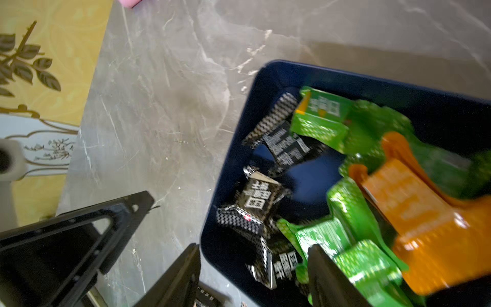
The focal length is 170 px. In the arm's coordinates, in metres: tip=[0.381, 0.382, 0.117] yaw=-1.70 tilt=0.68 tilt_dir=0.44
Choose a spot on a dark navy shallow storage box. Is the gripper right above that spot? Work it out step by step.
Dark navy shallow storage box: pixel (450, 118)
Spot straight below the gripper: (284, 217)
Error right in the image ≈ 0.124 m
Error up in the image ≈ 0.078 m
Image right, in the arm's axes = (cos(yaw), sin(yaw)) = (cos(-1.70), sin(-1.70)) = (-0.129, -0.992)
Image up, in the arm's axes = (-sin(yaw), cos(yaw)) = (0.992, -0.129)
Move = error right × image right + error up × image up = 0.124 × (-0.129, -0.992) + 0.078 × (0.992, -0.129) = (0.061, -0.133) m
Goal = tip + move = (0.381, 0.382) + (0.061, -0.133) = (0.442, 0.249) m
Distance to move = √(0.061² + (-0.133)²) = 0.146 m
Lined up (within 0.02 m)? 0.146 ≥ 0.02, so no
